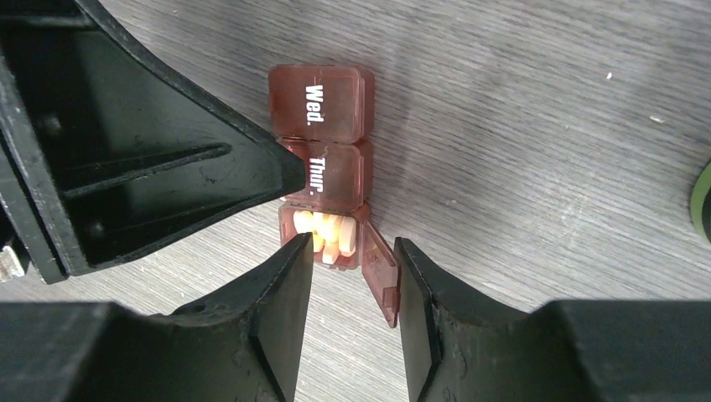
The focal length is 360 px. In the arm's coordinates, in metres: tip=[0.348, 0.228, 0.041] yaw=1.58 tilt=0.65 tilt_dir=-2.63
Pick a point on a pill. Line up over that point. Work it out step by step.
Pill: pixel (332, 251)
Spot straight below the gripper: (351, 241)
Offset right in the image ≈ -0.009 m
Offset up in the image ≈ -0.006 m
Image right, in the arm's axes = (cos(yaw), sin(yaw)) = (cos(1.58), sin(1.58)) = (-0.009, 1.000)
Image up, in the arm's axes = (-sin(yaw), cos(yaw)) = (-1.000, -0.009)
Move = offset right * image right + offset up * image up = -0.009 * (-0.009, 1.000) + (-0.006) * (-1.000, -0.009) = (0.006, -0.009) m
Target = tip + move = (0.348, 0.228) + (0.006, -0.009) = (0.354, 0.219) m
Distance to move = sqrt(0.006^2 + (-0.009)^2) = 0.011 m
Already lined up (within 0.02 m)? 0.011 < 0.02, so yes
